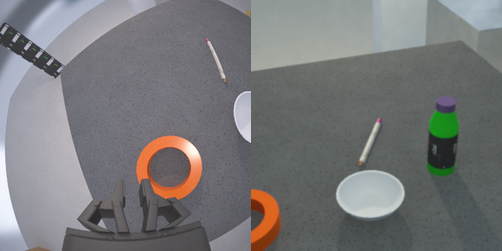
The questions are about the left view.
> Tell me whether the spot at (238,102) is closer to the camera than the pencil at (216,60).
yes
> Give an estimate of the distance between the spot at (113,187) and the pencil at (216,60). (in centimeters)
I'd say 37.1 cm.
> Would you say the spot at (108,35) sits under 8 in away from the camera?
no
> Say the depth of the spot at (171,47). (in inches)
Around 10.6 in.
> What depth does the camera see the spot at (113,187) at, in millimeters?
About 245 mm from the camera.
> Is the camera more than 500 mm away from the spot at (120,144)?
no
